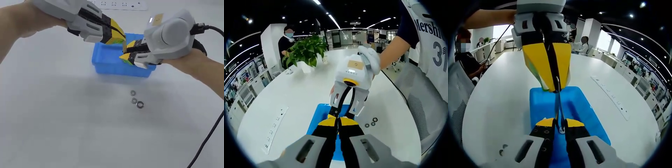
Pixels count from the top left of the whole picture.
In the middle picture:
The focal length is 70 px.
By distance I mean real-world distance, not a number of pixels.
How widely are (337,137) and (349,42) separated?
6572 mm

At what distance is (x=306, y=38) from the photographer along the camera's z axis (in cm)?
48.9

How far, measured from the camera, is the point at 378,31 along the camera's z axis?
4249mm

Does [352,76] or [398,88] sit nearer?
[352,76]

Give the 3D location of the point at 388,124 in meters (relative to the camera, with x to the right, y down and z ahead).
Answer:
(0.177, 0.139, 0.177)

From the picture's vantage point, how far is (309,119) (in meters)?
0.243

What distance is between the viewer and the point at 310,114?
266 millimetres

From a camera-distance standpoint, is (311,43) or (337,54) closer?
(311,43)

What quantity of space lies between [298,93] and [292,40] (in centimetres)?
119.1

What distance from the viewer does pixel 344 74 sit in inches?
4.58

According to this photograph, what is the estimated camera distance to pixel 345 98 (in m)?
0.319

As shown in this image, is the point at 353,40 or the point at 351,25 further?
the point at 353,40

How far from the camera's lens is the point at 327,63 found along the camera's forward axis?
2.523 feet

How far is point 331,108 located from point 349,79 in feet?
0.306

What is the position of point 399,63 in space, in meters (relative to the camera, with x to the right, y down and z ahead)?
(3.049, -1.012, 2.572)

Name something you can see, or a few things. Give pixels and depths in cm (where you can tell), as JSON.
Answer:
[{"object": "power strip", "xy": [274, 129]}, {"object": "large white table", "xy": [294, 95], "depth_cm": 38.1}]

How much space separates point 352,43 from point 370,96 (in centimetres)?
636.9

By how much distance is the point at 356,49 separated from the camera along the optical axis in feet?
4.805
